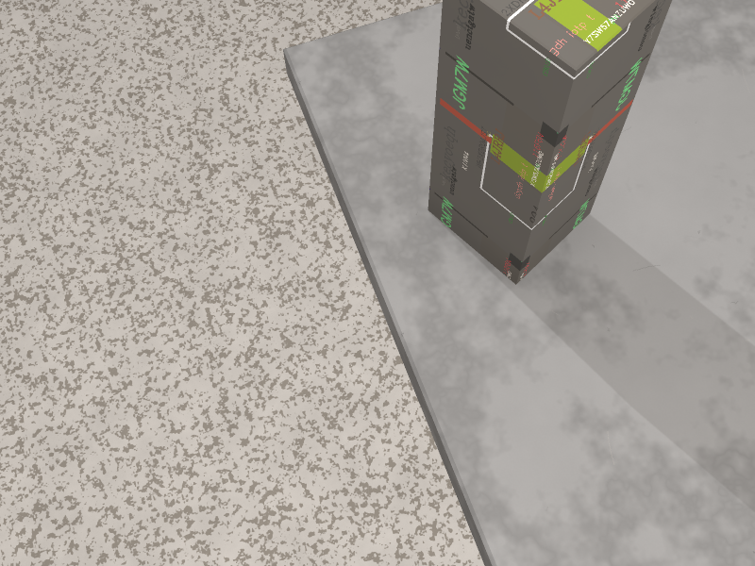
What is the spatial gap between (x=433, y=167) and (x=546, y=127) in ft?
0.40

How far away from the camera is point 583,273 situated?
0.56 m

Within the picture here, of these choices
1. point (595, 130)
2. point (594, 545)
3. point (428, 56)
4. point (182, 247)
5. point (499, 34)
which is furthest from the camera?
point (182, 247)

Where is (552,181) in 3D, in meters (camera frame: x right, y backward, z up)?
(0.085, -0.457, 0.050)

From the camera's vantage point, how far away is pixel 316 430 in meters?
1.30

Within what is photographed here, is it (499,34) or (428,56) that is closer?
(499,34)

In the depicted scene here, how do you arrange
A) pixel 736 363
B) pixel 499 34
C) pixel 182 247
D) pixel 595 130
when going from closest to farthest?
pixel 499 34
pixel 595 130
pixel 736 363
pixel 182 247

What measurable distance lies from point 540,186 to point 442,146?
71 millimetres

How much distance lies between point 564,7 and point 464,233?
19.3cm

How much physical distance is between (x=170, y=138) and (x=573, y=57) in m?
1.22

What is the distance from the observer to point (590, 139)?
0.46 metres

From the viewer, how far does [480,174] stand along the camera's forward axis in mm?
491

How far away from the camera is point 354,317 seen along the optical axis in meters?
1.38

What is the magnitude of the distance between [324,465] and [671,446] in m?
0.82

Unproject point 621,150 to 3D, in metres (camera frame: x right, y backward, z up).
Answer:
(0.154, -0.591, 0.084)

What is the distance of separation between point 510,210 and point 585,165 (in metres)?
0.04

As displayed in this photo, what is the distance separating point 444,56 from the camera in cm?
43.8

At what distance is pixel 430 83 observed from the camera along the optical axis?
0.62m

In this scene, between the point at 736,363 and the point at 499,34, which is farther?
the point at 736,363

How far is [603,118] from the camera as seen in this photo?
1.472ft

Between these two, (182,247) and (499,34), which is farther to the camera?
(182,247)

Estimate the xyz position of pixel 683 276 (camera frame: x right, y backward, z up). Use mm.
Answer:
(181, -553, 4)

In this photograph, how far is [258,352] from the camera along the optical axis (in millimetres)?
1354
